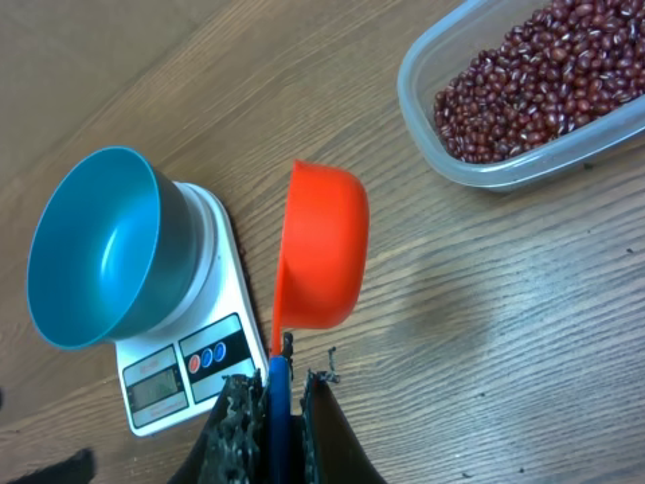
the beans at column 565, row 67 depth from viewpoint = 25.7 cm
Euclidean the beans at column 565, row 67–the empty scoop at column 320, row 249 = 21.9 cm
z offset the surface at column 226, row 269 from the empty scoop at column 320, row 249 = 24.6 cm
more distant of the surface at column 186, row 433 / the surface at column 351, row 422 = The surface at column 186, row 433
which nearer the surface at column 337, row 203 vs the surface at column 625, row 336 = The surface at column 337, row 203
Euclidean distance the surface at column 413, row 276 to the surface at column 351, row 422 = 11.2 cm
